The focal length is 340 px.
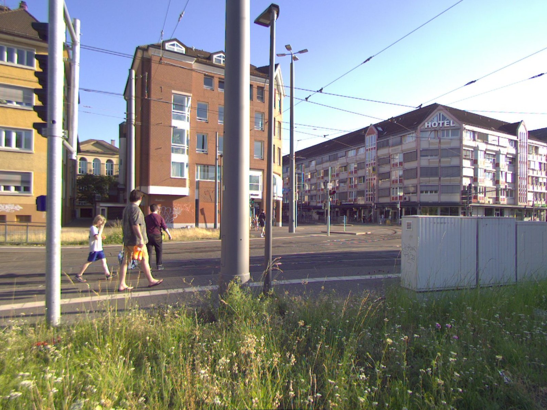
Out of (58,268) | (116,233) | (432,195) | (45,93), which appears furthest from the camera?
(432,195)

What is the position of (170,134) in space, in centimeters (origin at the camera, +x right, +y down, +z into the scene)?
(-1162, -767, 3815)

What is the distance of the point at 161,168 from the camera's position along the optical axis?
33123 mm

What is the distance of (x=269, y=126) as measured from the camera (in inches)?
217

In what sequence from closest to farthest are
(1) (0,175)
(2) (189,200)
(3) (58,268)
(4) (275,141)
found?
1. (3) (58,268)
2. (1) (0,175)
3. (2) (189,200)
4. (4) (275,141)

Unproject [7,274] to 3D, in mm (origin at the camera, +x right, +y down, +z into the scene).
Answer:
(-5811, 1460, 7443)

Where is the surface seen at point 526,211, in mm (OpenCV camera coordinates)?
(51489, 1282, 67665)

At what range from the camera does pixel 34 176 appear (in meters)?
27.8

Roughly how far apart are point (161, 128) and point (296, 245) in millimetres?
24061

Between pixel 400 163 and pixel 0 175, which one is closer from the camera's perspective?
pixel 0 175

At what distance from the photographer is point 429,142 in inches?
2259

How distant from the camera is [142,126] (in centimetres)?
3335

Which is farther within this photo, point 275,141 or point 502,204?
point 502,204

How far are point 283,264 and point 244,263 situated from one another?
1.13 metres

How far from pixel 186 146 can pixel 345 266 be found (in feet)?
96.5

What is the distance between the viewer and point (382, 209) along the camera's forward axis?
66.2 metres

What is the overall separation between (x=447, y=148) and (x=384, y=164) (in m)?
12.1

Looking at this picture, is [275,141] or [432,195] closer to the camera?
[275,141]

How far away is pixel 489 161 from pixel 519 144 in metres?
9.97

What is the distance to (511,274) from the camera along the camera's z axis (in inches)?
219

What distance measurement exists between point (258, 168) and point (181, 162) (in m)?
8.95

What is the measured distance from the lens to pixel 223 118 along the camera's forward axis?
4.47 m

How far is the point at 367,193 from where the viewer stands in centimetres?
6916
